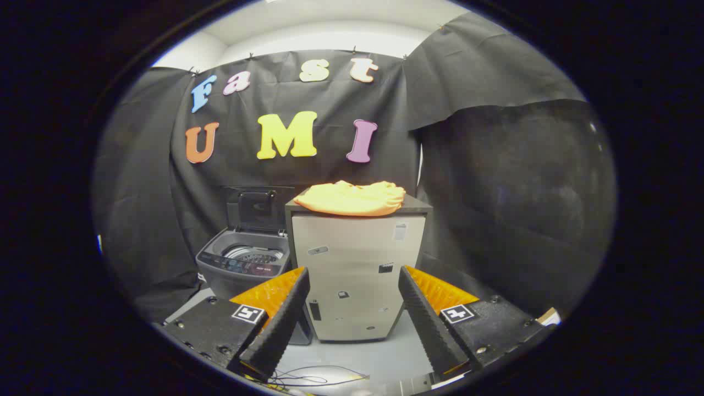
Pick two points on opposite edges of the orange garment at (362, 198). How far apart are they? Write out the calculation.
True size ≈ 27.5 cm
Endpoints: (296, 197), (403, 199)
Size in pixels = √((403 - 296)² + (199 - 197)²) = 107 px
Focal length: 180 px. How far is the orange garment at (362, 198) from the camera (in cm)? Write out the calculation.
Depth = focal length · true size / size in pixels = 180 · 27.5 / 107 = 46.3 cm
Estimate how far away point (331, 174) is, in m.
1.02
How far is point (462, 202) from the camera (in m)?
0.69
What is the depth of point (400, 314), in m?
0.50
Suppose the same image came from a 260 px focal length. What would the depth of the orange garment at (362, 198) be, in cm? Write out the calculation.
Depth = focal length · true size / size in pixels = 260 · 27.5 / 107 = 66.8 cm
